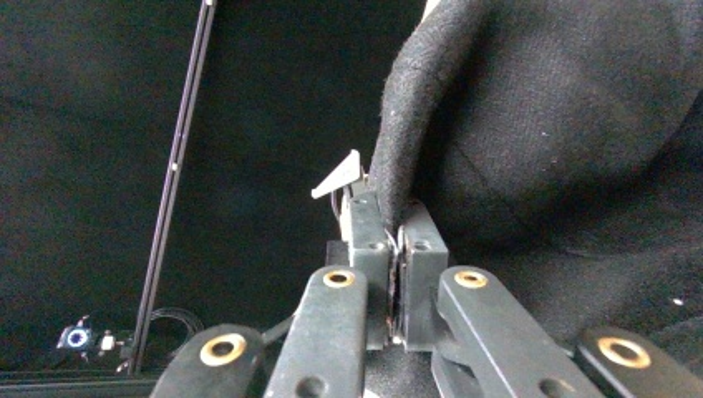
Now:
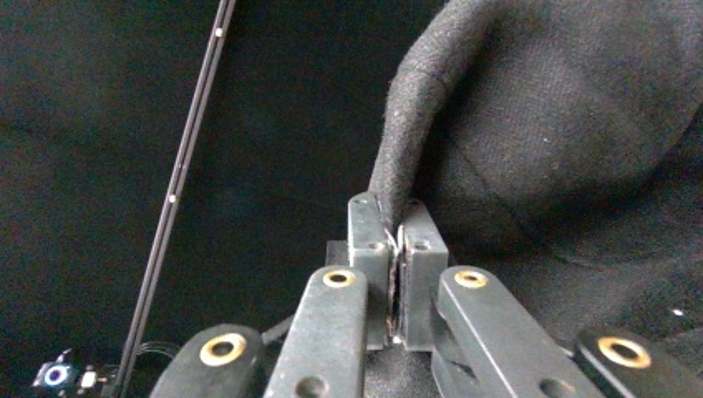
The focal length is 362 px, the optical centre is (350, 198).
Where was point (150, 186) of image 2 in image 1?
[152, 155]
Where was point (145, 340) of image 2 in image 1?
[157, 307]
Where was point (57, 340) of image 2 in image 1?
[77, 306]
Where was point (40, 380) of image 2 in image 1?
[63, 342]
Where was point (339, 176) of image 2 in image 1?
[335, 141]
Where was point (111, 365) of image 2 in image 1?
[128, 330]
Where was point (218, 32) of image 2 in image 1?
[208, 1]
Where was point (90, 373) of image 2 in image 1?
[108, 337]
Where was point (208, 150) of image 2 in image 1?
[206, 118]
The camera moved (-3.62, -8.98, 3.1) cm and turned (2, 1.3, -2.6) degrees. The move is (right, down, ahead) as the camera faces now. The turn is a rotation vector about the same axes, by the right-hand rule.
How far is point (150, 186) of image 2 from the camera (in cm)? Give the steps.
Same point in image 1: (152, 155)
Lens distortion: small
Without the rotation = (152, 155) rotated by (-2, -1.3, 2.6) degrees = (144, 158)
Parallax in y = 158 - 186 = -28 px
Pixels from centre = 158 - 198 = -40 px
Depth = (focal length * move down - pixels from centre * move ahead) / parallax = (362 * (-8.98) - (-40) * 3.1) / (-28) = (-3250.76 - (-124)) / (-28) = -3126.76 / (-28) = 111.7 cm
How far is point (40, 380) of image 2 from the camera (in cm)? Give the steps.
Same point in image 1: (63, 342)
Lens distortion: small
Without the rotation = (63, 342) rotated by (-2, -1.3, 2.6) degrees = (38, 346)
Parallax in y = 346 - 380 = -34 px
Pixels from centre = 346 - 198 = 148 px
Depth = (focal length * move down - pixels from centre * move ahead) / parallax = (362 * (-8.98) - 148 * 3.1) / (-34) = (-3250.76 - 458.8) / (-34) = -3709.56 / (-34) = 109.1 cm
